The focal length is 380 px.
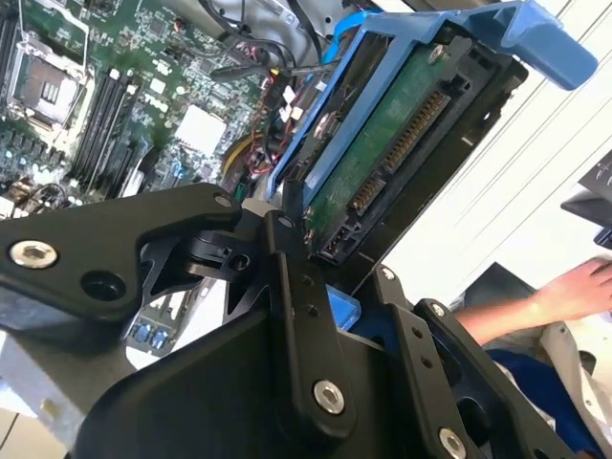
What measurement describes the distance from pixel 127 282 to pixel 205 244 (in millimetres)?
35

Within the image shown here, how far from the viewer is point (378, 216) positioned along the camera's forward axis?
4.49 inches

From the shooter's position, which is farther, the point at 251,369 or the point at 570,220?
the point at 570,220

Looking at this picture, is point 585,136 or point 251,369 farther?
point 585,136

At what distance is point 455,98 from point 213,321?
35.0 cm

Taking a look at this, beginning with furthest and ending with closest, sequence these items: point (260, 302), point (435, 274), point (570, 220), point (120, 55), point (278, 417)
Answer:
1. point (570, 220)
2. point (435, 274)
3. point (120, 55)
4. point (260, 302)
5. point (278, 417)

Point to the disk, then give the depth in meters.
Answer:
(382, 143), 0.114 meters

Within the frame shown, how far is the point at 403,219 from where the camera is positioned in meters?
0.113

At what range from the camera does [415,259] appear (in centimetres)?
57.8

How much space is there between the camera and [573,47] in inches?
3.34

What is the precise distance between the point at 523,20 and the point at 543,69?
0.013 meters

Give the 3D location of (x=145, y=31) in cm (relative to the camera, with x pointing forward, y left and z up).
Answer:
(39.1, 16.5, 20.5)

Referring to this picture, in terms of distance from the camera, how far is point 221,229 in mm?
105

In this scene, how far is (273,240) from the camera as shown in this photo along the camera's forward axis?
4.09 inches

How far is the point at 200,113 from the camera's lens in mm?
430

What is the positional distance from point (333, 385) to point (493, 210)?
0.545 meters

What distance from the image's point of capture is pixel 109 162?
0.456 metres

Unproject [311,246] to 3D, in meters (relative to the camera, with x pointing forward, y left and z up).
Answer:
(0.127, -0.002, -0.006)
